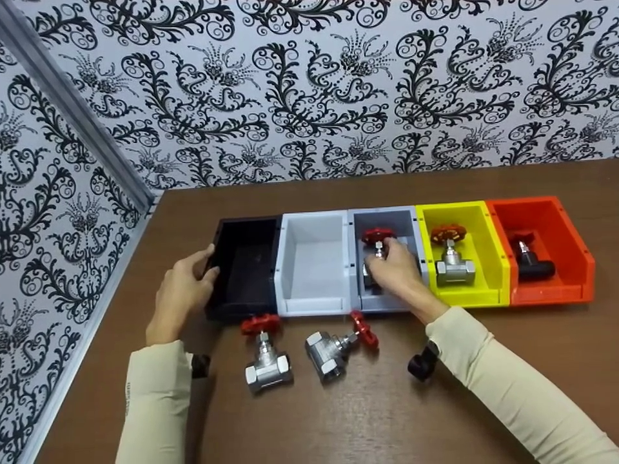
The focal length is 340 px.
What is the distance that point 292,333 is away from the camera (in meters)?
0.57

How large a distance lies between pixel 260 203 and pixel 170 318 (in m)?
0.40

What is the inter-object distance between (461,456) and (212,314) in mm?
413

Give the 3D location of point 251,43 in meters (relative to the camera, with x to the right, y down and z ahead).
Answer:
(-0.094, -0.305, 0.555)

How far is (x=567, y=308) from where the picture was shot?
0.51 metres

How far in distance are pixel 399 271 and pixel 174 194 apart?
602 millimetres

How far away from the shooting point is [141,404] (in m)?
0.42

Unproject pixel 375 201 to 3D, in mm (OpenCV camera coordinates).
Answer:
(157, -71, 783)

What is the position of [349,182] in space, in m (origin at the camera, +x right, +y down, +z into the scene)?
(0.096, -0.117, 0.793)

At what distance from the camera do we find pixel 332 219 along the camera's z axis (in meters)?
0.66

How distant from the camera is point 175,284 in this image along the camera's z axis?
1.665 feet

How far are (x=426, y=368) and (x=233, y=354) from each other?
303 mm

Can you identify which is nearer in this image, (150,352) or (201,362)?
(150,352)

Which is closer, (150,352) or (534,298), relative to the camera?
(150,352)

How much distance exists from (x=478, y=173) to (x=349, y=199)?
0.994 ft

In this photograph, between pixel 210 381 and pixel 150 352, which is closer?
pixel 150 352

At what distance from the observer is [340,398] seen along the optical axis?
1.603 feet

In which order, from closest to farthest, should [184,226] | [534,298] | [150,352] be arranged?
[150,352] < [534,298] < [184,226]

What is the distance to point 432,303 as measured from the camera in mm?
428

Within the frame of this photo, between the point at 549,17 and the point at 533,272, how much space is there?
15.68 inches

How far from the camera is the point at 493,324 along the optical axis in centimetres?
53.6

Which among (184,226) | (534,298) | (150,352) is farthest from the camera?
(184,226)

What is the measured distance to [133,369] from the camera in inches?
17.33
